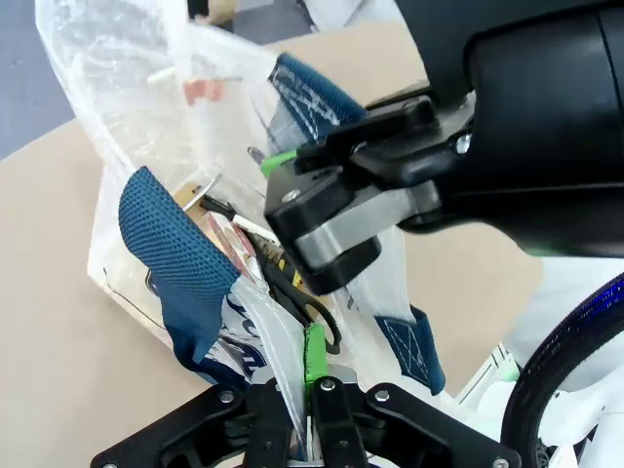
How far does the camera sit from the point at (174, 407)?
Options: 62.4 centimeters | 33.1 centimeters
33.1 centimeters
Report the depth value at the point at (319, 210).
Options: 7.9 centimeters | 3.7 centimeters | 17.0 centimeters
7.9 centimeters
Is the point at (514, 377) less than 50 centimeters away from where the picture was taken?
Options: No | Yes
No
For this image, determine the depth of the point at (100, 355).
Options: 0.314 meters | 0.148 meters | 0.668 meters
0.314 meters
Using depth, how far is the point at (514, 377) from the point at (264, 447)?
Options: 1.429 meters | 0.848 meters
0.848 meters
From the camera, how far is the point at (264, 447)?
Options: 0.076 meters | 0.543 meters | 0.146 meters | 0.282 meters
0.076 meters
